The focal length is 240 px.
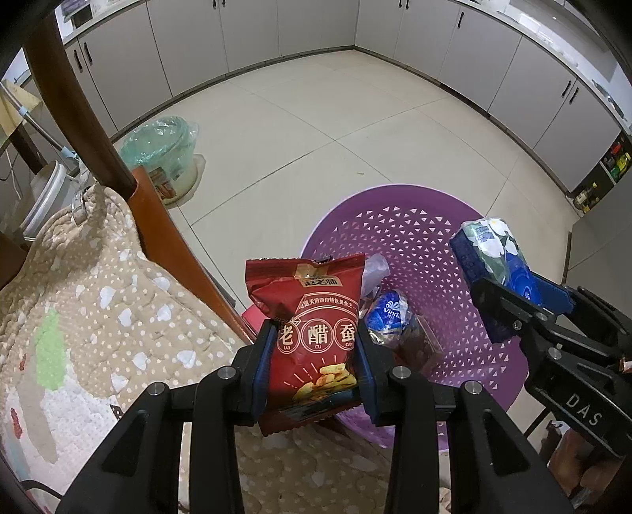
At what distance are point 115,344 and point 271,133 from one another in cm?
93.3

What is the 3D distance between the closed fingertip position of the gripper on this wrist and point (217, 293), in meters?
0.068

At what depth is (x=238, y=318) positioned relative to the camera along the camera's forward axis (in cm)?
14.5

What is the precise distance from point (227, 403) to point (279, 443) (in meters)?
0.056

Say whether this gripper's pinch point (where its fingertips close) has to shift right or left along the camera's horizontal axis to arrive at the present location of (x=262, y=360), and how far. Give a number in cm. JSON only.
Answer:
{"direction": "left", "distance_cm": 2.0}

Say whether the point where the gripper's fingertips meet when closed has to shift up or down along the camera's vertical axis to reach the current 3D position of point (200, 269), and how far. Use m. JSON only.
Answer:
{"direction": "up", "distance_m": 0.031}

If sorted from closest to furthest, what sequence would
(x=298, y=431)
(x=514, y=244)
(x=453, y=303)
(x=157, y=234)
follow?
(x=298, y=431) → (x=514, y=244) → (x=157, y=234) → (x=453, y=303)

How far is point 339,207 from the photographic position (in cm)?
17.8

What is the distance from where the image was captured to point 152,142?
0.582m

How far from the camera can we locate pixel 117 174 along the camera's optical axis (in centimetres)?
15.5

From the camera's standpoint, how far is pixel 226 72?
106.5 cm

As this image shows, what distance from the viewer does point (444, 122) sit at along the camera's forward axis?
0.994 metres

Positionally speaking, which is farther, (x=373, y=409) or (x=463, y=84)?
(x=463, y=84)

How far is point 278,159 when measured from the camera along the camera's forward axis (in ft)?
2.574

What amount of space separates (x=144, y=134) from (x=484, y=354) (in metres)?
0.997

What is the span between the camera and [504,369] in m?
0.151

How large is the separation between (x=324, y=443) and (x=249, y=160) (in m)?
0.851

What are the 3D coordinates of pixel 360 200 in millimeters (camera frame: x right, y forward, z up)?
(37, 193, 52)

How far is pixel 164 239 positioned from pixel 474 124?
5.266ft

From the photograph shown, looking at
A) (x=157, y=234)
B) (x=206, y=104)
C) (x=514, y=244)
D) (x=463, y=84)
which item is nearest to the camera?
(x=514, y=244)

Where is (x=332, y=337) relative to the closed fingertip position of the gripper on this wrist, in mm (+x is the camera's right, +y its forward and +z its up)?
(7, -37, 5)

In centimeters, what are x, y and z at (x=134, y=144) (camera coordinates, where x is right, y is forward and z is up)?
(-58.8, 55.8, 39.0)

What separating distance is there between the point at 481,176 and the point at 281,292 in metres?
1.107

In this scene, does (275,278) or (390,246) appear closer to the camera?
(275,278)

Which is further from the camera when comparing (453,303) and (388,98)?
(388,98)

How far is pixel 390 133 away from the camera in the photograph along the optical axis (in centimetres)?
89.0

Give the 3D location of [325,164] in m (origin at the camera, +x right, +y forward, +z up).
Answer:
(0.036, 0.780, 0.337)
